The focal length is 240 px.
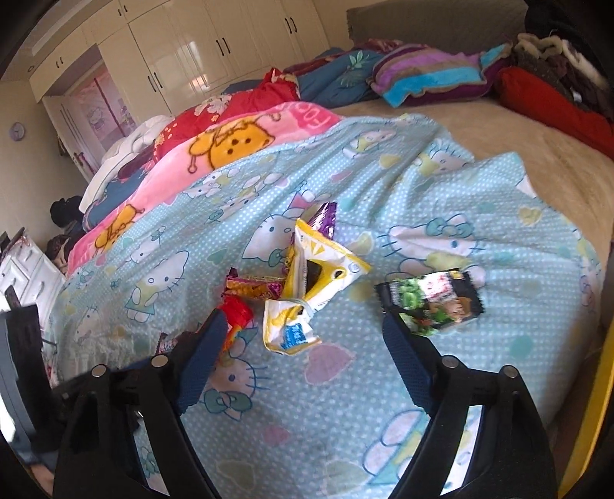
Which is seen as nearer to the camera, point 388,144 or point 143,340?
point 143,340

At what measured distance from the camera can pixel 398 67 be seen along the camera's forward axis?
441 mm

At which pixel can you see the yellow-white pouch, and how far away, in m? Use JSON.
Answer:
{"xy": [314, 284], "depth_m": 0.179}

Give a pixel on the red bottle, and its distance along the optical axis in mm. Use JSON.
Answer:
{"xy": [236, 316], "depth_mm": 188}

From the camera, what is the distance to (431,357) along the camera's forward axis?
0.071 meters

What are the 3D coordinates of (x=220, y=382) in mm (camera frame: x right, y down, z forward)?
(-69, 107, 163)

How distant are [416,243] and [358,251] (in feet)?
0.185

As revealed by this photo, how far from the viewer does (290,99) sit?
0.566 metres

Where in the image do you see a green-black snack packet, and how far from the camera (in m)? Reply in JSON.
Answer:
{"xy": [430, 296], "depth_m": 0.150}

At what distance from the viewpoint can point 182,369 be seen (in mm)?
66

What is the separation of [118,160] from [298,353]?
127.2cm

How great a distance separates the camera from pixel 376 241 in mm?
218

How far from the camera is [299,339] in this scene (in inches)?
6.30

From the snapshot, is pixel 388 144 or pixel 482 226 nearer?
pixel 482 226

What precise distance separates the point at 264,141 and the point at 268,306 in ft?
1.408

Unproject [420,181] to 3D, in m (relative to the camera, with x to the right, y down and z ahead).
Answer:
(0.134, -0.082, 0.243)

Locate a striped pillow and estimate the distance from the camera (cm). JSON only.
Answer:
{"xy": [434, 73], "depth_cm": 41.1}

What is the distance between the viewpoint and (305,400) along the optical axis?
14.0 cm

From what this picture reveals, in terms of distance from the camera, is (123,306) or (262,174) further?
(262,174)

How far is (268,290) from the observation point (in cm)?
20.1

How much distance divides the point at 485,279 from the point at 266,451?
21.1 cm
